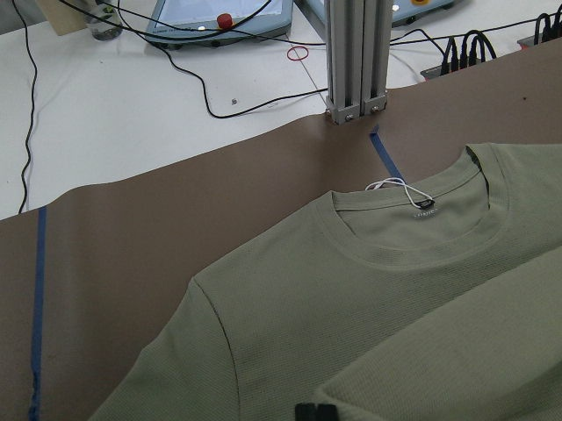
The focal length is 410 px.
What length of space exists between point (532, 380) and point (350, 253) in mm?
183

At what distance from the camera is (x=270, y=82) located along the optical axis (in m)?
0.72

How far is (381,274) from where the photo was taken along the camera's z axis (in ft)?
1.24

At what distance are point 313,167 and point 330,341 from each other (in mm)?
196

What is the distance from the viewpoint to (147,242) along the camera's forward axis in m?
0.43

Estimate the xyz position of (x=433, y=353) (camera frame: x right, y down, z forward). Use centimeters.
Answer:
(8.1, 7.7, 21.6)

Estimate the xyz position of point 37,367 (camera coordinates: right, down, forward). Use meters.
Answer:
(-0.226, 0.147, 0.374)

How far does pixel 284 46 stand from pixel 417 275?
1.838 feet

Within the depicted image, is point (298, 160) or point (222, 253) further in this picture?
point (298, 160)

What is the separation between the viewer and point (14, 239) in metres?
0.46

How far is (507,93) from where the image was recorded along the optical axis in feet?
1.59

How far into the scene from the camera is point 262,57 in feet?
2.51

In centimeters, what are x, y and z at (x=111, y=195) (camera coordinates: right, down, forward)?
(-20.2, -1.7, 48.0)

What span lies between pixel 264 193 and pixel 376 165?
0.13m

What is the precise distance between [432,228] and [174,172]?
0.30 m

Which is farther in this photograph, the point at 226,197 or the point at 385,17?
the point at 226,197

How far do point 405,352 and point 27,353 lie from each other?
35.5 cm

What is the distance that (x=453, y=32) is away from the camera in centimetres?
72.9

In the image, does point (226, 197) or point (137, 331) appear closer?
point (137, 331)

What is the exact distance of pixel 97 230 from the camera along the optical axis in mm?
454

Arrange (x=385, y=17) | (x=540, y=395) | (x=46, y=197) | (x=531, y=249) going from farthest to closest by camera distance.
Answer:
(x=46, y=197) → (x=385, y=17) → (x=531, y=249) → (x=540, y=395)

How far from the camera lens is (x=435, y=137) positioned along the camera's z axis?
0.46m

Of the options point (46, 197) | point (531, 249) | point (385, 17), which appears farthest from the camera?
point (46, 197)
